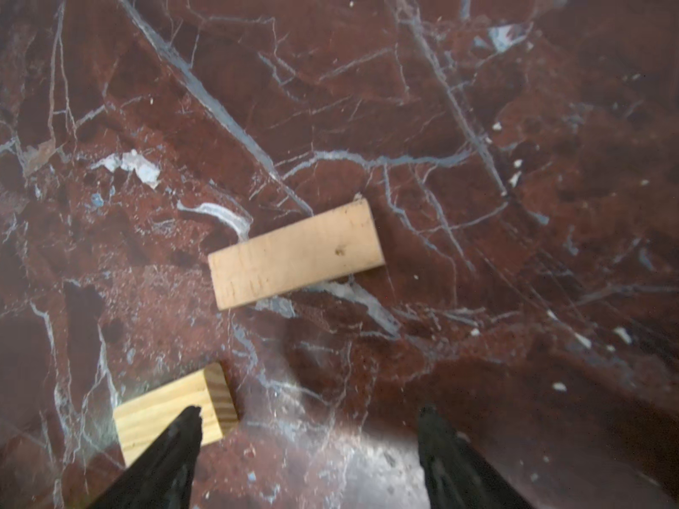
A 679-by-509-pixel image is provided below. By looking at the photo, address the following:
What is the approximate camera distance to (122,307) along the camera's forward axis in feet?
0.499

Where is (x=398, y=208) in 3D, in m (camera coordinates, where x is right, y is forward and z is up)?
(0.024, 0.126, 0.018)

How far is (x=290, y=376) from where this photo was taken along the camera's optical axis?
13.1 cm

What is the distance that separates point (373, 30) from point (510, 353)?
13.8 cm

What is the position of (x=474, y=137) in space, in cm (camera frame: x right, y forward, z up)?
(5.3, 12.2, 4.4)

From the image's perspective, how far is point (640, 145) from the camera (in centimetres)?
11.2

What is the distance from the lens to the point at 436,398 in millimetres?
119

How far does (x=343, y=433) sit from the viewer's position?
4.94 inches

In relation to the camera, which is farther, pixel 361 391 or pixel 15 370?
pixel 15 370

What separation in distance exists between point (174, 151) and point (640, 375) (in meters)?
0.216

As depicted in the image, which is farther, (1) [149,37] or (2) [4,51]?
(2) [4,51]

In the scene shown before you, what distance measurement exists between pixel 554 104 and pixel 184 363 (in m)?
0.194

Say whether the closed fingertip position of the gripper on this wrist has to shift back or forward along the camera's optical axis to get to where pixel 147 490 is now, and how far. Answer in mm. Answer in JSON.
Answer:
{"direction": "back", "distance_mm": 34}

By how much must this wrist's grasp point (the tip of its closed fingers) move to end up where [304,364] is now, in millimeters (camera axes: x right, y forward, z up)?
(-4, 37, 4)

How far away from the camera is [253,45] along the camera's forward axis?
0.471 ft

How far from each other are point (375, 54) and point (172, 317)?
0.157m

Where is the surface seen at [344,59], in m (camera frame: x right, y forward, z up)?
(0.001, 0.134, 0.084)

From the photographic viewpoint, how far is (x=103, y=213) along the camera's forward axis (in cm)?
15.8

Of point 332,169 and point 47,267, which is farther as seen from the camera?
point 47,267

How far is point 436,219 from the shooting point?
12.3 centimetres

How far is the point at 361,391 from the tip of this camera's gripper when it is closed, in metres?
0.038

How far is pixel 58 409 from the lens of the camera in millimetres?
158

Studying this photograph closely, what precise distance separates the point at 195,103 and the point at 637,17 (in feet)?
0.606

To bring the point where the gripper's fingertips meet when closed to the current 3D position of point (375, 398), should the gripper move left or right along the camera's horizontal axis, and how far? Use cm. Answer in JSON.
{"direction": "right", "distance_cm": 2.7}

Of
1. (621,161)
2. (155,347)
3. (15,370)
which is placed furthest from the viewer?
(15,370)

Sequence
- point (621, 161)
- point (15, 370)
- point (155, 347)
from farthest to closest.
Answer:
point (15, 370) → point (155, 347) → point (621, 161)

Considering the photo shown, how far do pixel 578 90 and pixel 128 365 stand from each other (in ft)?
0.780
